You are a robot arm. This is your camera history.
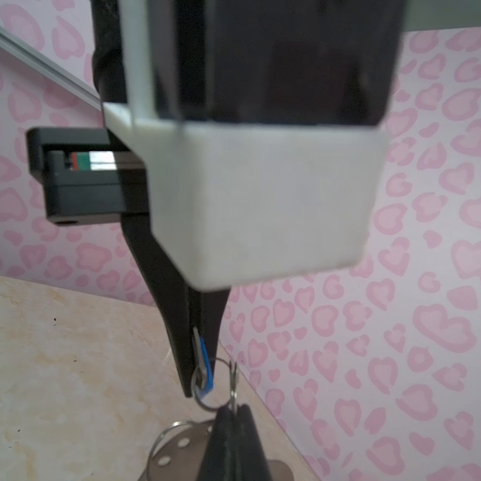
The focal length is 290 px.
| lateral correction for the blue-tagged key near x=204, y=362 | 0.01 m to the left |
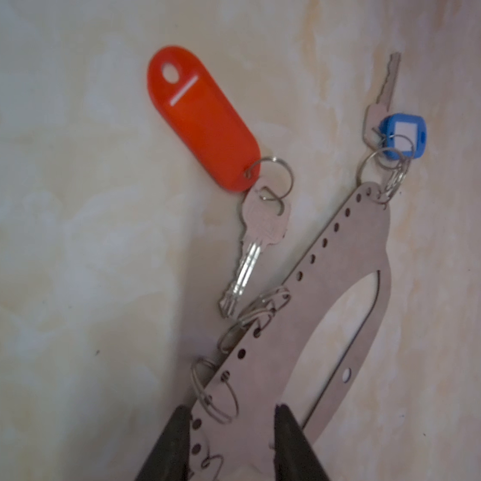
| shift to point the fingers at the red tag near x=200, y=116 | 0.01 m to the left, 0.08 m up |
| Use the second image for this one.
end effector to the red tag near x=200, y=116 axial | 0.04 m |
